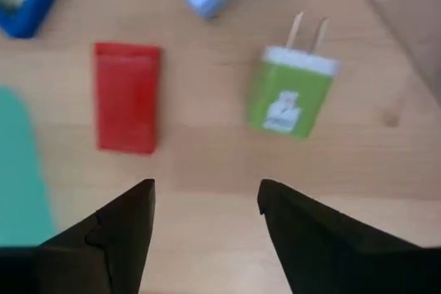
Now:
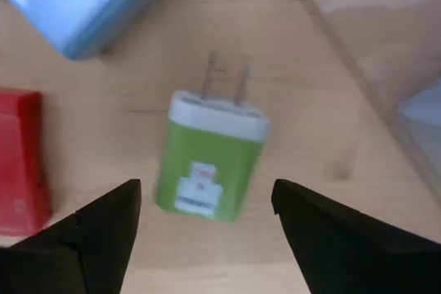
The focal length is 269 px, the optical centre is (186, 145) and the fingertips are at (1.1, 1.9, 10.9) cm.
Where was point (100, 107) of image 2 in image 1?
[203, 60]
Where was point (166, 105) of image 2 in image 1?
[255, 55]
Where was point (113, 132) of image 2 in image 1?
[210, 79]
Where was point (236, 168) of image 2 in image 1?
[313, 96]
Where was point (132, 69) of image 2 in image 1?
[231, 30]
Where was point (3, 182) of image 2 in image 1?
[134, 112]
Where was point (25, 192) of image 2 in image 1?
[149, 120]
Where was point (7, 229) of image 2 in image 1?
[131, 148]
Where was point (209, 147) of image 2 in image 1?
[293, 77]
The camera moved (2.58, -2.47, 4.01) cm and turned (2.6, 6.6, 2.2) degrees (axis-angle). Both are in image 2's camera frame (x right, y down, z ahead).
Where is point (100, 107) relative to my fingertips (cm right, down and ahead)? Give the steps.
Same point in image 1: (203, 60)
Lens distortion: small
Corrected for the turn = (203, 60) rotated by (-2.6, -6.6, -2.2) degrees = (169, 73)
Disparity in x = 169 - 100 = 69 px
Pixels from centre = 169 - 186 = -17 px
Depth = (focal length · move right - pixels from centre · move ahead) / disparity = (269 · 2.58 - (-17) · 4.01) / 69 = (694.02 - (-68.17)) / 69 = 762.19 / 69 = 11.0 cm
Right of the camera = (x - centre x) · depth / focal length = (100 - 186) · 11.0 / 269 = -3.5 cm
Down from the camera = (y - centre y) · depth / focal length = (107 - 145) · 11.0 / 269 = -1.6 cm
From the fingertips = (right, down, depth) - fingertips = (-3.5, -1.6, 11.0) - (1.1, 1.9, 10.9) = (-4.6, -3.5, 0.1) cm
Between the fingers? no
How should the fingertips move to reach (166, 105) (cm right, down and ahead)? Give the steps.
Same point in image 1: (255, 55)
Lens distortion: small
Corrected for the turn = (255, 55) rotated by (-2.6, -6.6, -2.2) degrees = (219, 68)
Disparity in x = 219 - 166 = 53 px
Pixels from centre = 219 - 186 = 33 px
Depth = (focal length · move right - pixels from centre · move ahead) / disparity = (269 · 2.58 - 33 · 4.01) / 53 = (694.02 - 132.33) / 53 = 561.69 / 53 = 10.6 cm
Right of the camera = (x - centre x) · depth / focal length = (166 - 186) · 10.6 / 269 = -0.8 cm
Down from the camera = (y - centre y) · depth / focal length = (105 - 145) · 10.6 / 269 = -1.6 cm
From the fingertips = (right, down, depth) - fingertips = (-0.8, -1.6, 10.6) - (1.1, 1.9, 10.9) = (-1.9, -3.5, -0.3) cm
Between the fingers? no
